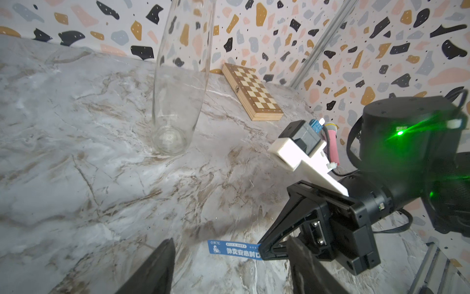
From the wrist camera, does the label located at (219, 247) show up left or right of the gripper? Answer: left
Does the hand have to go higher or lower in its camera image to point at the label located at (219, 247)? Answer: down
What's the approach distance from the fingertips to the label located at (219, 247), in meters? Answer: 0.072 m
